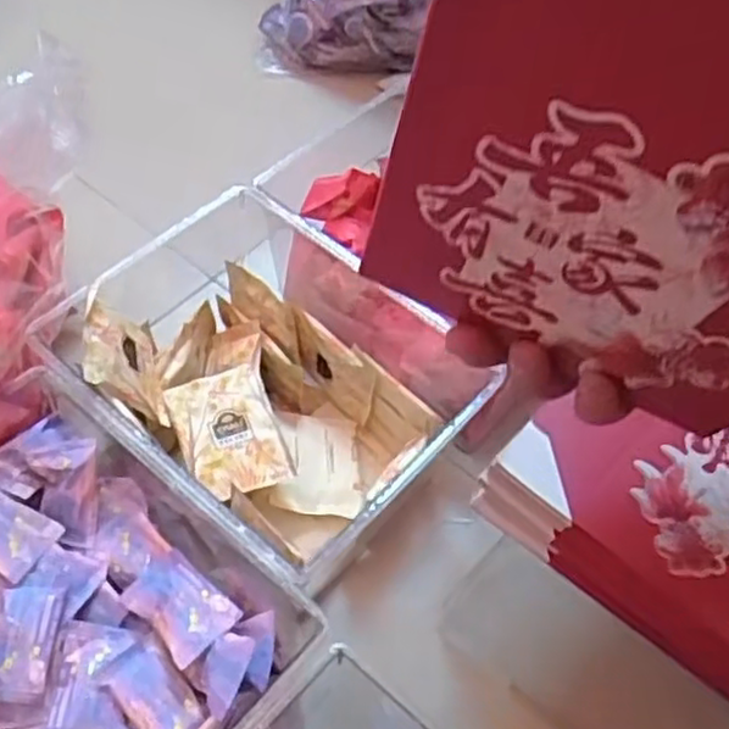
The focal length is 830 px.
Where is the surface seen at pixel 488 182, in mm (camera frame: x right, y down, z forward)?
(36, -53, 245)

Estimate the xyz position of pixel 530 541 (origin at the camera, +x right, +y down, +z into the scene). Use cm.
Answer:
(9.3, 9.9, 46.2)

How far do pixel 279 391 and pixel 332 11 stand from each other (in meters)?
0.456

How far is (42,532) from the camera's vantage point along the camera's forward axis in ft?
1.618

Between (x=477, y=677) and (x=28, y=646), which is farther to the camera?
(x=477, y=677)

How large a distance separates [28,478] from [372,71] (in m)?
0.624

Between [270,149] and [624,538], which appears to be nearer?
[624,538]

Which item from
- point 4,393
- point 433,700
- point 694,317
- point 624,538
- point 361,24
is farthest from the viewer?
point 361,24

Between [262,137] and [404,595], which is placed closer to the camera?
[404,595]

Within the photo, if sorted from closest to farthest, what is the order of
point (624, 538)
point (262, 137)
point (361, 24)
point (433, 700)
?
point (624, 538), point (433, 700), point (361, 24), point (262, 137)

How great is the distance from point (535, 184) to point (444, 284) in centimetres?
7.3

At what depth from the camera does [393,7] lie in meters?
0.857

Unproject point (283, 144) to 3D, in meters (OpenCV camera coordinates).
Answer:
(-0.098, -0.266, 1.014)

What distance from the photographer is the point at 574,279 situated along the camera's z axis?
263 mm

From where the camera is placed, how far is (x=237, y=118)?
3.327ft

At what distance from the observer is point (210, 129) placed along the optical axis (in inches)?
40.32

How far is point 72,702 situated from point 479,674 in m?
0.278

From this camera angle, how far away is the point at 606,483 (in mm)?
445

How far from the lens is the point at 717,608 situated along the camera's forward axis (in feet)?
1.345

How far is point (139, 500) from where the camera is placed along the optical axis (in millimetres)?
516

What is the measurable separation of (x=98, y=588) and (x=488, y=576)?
0.274 m

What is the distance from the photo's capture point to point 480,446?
2.198ft

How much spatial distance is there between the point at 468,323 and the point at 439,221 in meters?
0.057
